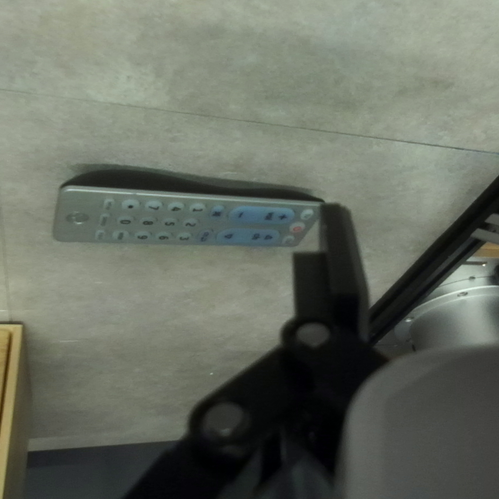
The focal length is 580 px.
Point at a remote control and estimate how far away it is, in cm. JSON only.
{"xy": [122, 205], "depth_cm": 30.3}
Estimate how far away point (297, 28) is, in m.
0.261
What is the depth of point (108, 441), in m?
0.747
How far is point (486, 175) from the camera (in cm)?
38.1
